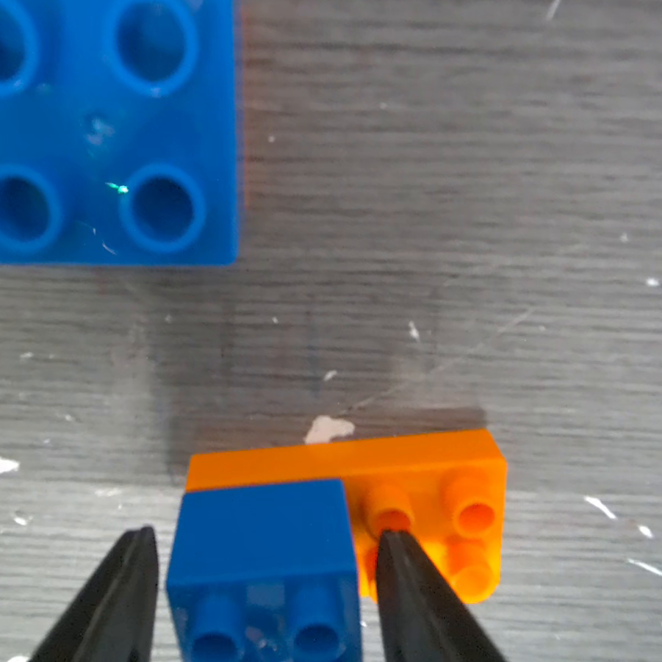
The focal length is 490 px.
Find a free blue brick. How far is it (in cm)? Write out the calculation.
Pixel: (260, 583)
Endpoints: (170, 604), (358, 593)
Size in the image = sqrt((358 - 170)^2 + (604 - 593)^2) = 188 px
Actual size: about 3.1 cm
Distance from the camera = focal length * actual size / size in the image = 490 * 3.1 / 188 = 8.1 cm
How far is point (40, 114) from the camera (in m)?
0.054
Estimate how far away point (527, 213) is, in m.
0.087
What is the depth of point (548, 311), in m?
0.093
